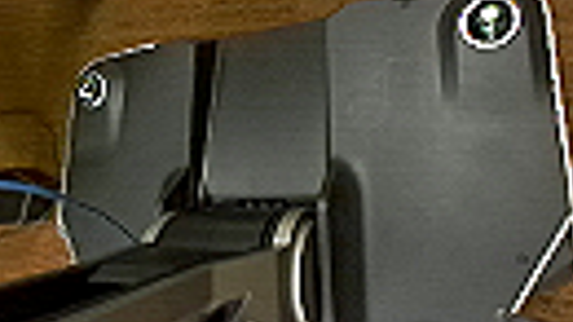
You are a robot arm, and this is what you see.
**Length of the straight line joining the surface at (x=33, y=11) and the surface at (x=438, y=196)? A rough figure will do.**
108 cm

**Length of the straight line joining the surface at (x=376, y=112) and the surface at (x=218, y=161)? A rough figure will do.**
22 cm

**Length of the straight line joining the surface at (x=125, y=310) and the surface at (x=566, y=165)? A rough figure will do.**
37 cm

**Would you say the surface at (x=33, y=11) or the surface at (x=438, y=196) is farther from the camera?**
the surface at (x=33, y=11)

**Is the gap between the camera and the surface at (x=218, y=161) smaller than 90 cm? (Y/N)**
Y

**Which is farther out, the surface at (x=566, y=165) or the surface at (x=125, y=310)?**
the surface at (x=566, y=165)

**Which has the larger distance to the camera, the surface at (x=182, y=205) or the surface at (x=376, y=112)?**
the surface at (x=182, y=205)

